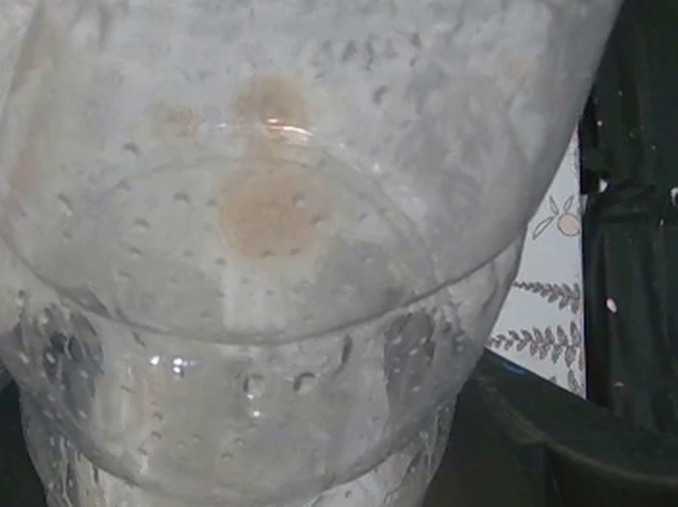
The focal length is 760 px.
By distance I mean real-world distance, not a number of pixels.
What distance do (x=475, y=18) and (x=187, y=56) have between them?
0.027 m

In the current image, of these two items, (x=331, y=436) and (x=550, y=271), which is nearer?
(x=331, y=436)

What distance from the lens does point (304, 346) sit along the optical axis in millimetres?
77

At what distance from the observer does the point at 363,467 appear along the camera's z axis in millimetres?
93

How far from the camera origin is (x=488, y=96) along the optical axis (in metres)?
0.074

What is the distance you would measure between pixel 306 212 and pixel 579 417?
0.041m

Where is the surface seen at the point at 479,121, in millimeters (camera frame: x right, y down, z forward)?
(13, -13, 75)

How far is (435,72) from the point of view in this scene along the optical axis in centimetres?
7.1

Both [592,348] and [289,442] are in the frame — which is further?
[592,348]

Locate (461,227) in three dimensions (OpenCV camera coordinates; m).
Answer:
(0.012, -0.003, 0.080)

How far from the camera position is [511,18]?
0.234 ft

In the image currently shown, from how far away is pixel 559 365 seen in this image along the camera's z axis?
0.836 ft

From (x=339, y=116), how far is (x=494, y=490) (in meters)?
0.049

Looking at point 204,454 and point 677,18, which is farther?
point 677,18

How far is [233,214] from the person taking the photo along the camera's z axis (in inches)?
2.76

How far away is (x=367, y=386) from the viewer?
8.4 centimetres

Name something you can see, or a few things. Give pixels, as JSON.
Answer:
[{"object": "clear bottle", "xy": [281, 131]}]

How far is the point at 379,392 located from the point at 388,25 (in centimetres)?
4.0
